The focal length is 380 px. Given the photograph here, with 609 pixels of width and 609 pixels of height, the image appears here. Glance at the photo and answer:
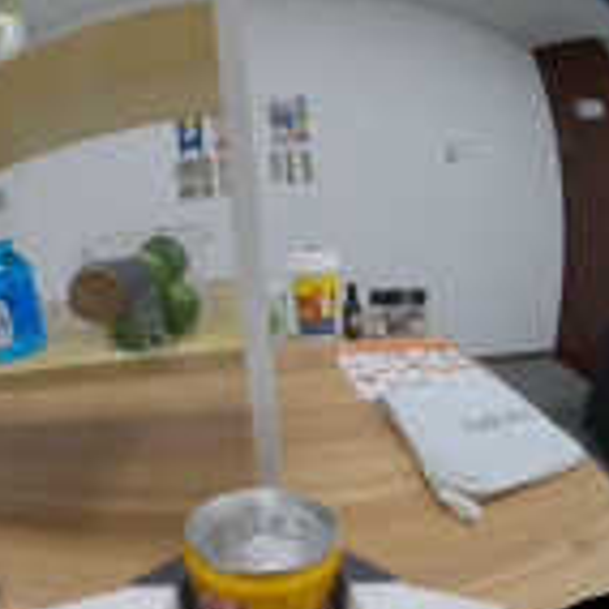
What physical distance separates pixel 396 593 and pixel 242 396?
1.295 feet

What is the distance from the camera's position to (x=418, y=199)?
204.8 centimetres

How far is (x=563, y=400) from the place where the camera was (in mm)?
1831

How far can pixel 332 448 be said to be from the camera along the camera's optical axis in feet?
1.121

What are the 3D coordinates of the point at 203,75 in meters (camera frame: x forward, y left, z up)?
(0.204, 0.057, 0.154)

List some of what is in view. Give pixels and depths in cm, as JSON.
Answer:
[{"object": "tabletop", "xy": [418, 478], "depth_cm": 29.1}]

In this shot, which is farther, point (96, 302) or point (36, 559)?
point (36, 559)

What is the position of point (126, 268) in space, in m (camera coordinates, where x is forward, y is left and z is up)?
(0.113, 0.058, 0.014)

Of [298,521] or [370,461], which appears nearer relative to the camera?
[298,521]

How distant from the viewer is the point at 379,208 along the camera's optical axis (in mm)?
2025

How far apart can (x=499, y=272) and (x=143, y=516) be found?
2.489m

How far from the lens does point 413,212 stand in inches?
81.17

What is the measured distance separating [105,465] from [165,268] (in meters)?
0.266

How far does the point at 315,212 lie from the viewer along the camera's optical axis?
6.469 ft

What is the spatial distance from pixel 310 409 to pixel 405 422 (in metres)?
0.116

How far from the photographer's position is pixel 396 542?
0.728 feet

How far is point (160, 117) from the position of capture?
11.26 inches

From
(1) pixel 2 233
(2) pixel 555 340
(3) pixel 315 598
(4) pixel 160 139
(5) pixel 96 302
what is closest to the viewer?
(3) pixel 315 598
